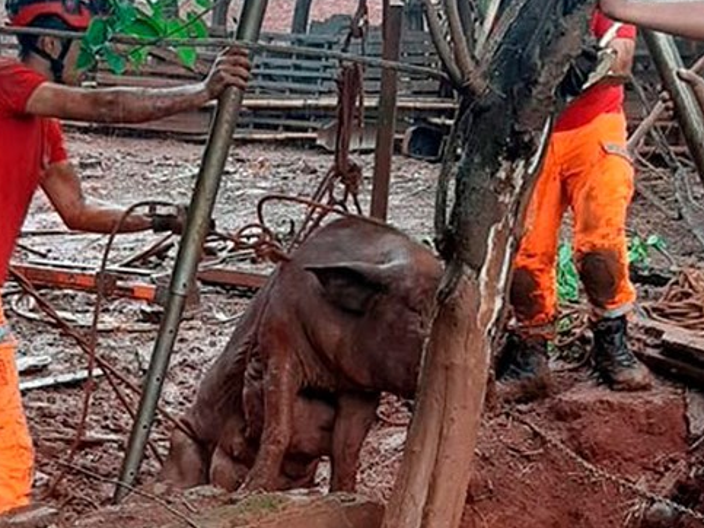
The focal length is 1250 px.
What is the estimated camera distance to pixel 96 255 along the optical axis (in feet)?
32.8

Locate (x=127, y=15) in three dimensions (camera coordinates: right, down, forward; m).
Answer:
(-0.62, -0.69, 3.45)

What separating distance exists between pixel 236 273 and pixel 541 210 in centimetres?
356

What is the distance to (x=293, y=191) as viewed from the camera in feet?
46.0

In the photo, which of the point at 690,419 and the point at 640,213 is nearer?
the point at 690,419

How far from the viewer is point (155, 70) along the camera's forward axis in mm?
18485

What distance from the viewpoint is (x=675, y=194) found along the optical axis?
42.2 feet

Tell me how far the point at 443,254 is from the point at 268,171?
13.0 metres

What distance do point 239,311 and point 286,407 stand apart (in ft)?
13.5

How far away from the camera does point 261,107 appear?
60.9ft

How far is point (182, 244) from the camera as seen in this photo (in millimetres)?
4173

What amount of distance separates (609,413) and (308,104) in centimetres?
1327

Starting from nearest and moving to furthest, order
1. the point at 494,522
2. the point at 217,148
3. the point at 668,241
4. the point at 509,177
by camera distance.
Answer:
the point at 509,177 < the point at 217,148 < the point at 494,522 < the point at 668,241

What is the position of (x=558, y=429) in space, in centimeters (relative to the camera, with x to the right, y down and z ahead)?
(94, 75, 567)

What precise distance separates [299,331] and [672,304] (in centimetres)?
304

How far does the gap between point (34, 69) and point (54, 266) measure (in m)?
4.41

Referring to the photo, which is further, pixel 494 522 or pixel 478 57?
pixel 494 522

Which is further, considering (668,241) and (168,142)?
(168,142)

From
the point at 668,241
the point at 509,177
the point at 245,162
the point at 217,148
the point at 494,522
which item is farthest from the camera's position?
the point at 245,162

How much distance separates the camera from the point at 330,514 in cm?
323

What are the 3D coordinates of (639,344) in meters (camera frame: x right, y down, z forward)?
(1.42, 0.40, 6.20)

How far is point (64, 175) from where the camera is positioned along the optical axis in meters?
4.86

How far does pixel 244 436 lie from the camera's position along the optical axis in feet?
15.3
